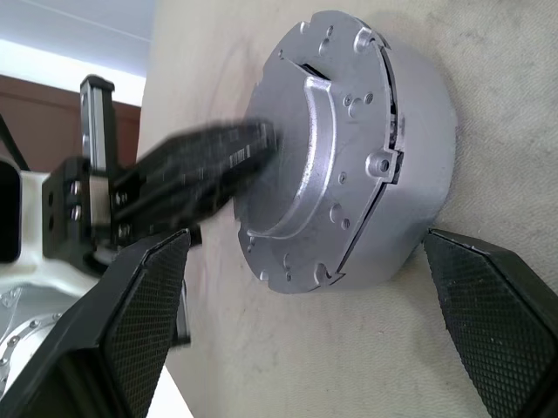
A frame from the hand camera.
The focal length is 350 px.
distance from camera to the surface at [40, 318]? Give it in cm. Digits only.

19.1

The surface at [350, 29] and the surface at [44, 188]: which of them is farther from the lens?

surface at [44, 188]

Depth to the closed motor housing at [348, 148], please. Give it in cm. Digits only.

9.5

